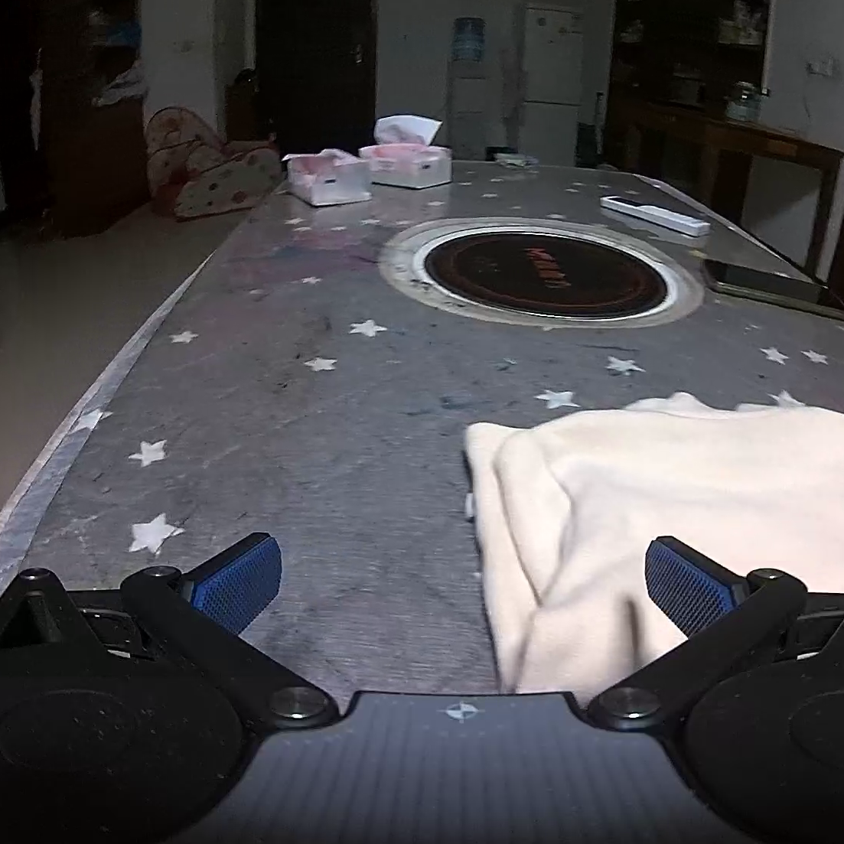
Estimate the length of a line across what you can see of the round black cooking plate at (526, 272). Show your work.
Physical size ≈ 23.9 cm
Edges: (425, 260), (667, 289)
Size in pixels = √((667 - 425)² + (289 - 260)²) = 244 px
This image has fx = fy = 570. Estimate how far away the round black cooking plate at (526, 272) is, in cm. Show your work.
Distance from the camera = focal length × physical size / size in pixels = 570 × 23.9 / 244 = 55.8 cm
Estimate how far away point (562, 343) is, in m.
0.399
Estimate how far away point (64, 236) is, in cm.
296.1
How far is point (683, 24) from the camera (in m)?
3.178
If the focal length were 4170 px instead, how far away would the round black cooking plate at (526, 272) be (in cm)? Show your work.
Distance from the camera = focal length × physical size / size in pixels = 4170 × 23.9 / 244 = 408.5 cm
